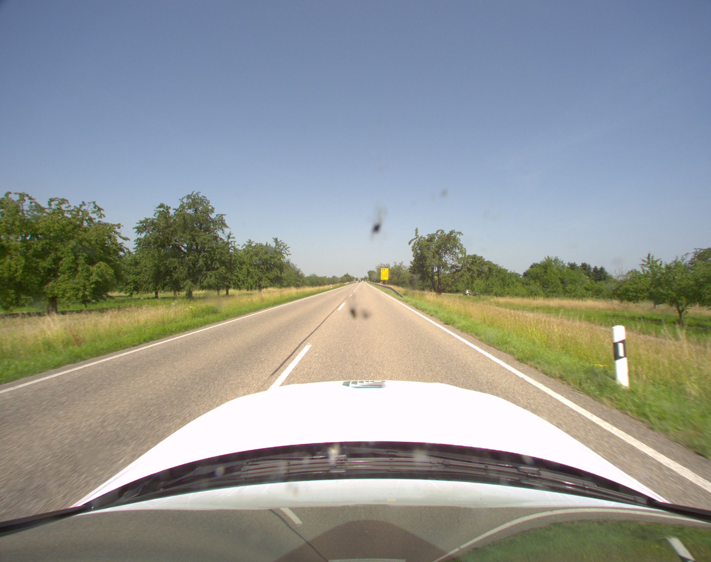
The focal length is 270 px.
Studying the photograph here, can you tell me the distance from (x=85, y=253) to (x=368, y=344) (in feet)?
65.6

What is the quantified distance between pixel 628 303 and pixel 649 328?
21.8m

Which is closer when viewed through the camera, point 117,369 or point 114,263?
point 117,369

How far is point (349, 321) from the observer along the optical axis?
9971mm

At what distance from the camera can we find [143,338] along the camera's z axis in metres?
6.79

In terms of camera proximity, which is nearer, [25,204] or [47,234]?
[25,204]

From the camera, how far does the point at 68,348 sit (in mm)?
6322

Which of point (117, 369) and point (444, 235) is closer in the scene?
point (117, 369)

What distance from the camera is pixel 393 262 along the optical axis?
210ft

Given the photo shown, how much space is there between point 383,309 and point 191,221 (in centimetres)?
2406

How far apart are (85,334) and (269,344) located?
5520mm

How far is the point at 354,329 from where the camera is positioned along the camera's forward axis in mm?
8245

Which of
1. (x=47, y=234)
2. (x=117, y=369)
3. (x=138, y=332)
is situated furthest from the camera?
(x=47, y=234)

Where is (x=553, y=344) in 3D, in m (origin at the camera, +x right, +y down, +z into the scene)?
(5.10, 1.68, 7.01)

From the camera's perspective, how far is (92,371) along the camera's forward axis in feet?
14.9

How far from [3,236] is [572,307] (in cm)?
4399

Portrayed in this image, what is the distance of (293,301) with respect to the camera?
1978 centimetres

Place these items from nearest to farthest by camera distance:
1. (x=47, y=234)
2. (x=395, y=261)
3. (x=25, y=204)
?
(x=25, y=204) < (x=47, y=234) < (x=395, y=261)

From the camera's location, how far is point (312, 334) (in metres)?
7.51

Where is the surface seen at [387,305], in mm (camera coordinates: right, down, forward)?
(1649, 1567, 16366)

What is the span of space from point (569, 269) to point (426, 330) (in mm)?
86236

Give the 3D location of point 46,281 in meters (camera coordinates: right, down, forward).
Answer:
(-19.10, 0.11, 16.19)

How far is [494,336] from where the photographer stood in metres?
6.26
